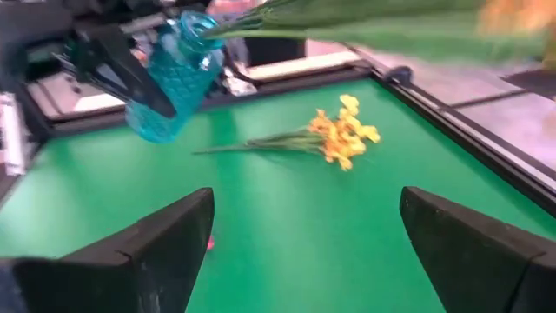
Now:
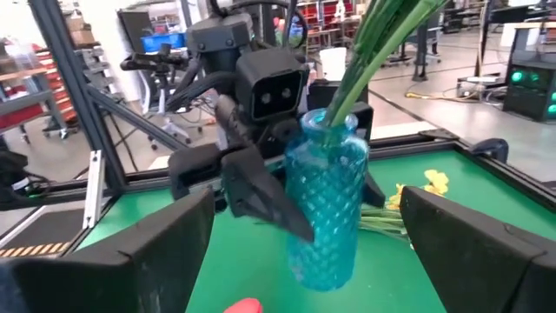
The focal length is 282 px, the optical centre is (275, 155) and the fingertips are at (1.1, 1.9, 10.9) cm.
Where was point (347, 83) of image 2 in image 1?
[240, 24]
